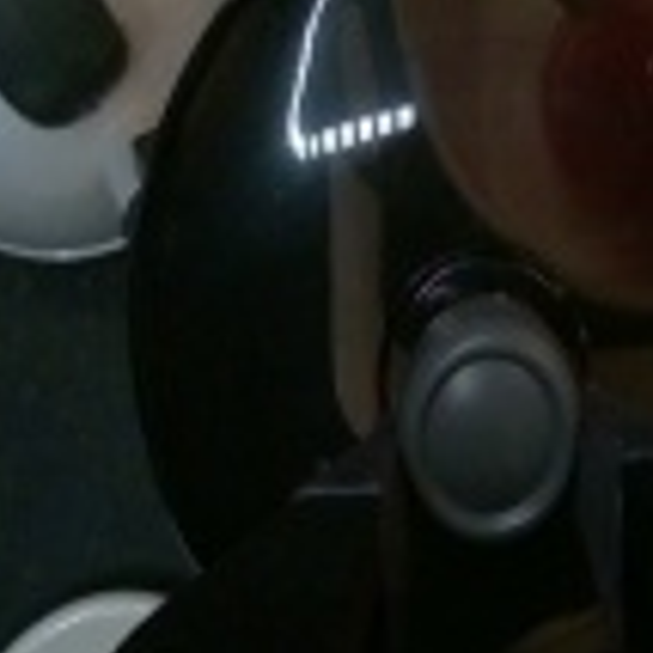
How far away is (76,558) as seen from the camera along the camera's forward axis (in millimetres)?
288

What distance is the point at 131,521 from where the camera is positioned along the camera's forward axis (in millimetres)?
288

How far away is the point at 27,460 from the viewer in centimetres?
28.9

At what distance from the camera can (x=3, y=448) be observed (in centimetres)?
28.9
